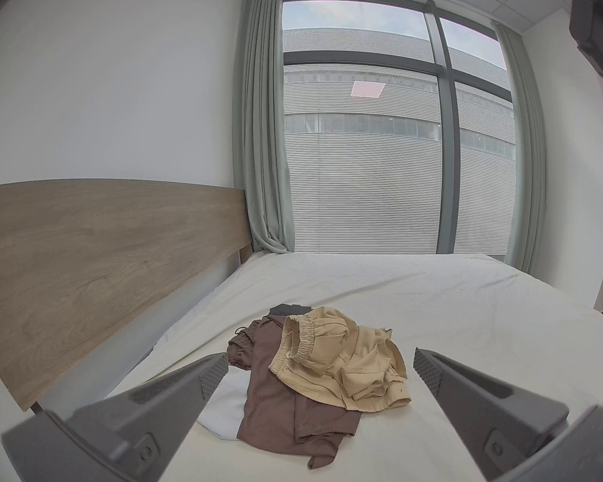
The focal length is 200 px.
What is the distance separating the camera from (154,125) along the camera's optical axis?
59.8cm

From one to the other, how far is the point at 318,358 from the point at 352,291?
0.50 meters

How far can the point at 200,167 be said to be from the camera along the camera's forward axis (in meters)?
0.93

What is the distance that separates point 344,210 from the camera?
1.53 metres

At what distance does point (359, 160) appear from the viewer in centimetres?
144.3

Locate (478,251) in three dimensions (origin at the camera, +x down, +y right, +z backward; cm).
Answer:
(6.6, 156.9, -138.3)

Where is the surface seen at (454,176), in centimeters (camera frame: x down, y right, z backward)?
(-53.7, 119.5, -128.8)

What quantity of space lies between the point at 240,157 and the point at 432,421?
1.57 meters

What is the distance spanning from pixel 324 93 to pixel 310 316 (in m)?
1.61

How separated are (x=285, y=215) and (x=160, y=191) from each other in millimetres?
896

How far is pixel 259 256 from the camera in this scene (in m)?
1.37

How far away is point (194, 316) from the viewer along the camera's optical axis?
0.66 m

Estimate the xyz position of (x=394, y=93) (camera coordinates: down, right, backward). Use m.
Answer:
(-1.222, 0.729, -1.320)

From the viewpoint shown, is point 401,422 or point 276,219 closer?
point 401,422

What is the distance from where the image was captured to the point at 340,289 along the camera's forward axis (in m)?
0.85

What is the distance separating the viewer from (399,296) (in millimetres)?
752

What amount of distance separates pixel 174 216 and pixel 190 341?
452 mm

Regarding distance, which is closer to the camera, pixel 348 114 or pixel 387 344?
pixel 387 344

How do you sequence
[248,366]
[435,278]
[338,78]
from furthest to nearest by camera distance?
[338,78] → [435,278] → [248,366]

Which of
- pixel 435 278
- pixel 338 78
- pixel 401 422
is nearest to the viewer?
pixel 401 422

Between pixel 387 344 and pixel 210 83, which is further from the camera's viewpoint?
pixel 210 83

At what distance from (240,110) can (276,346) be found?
1.50 metres

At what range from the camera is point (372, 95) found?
1.33 meters
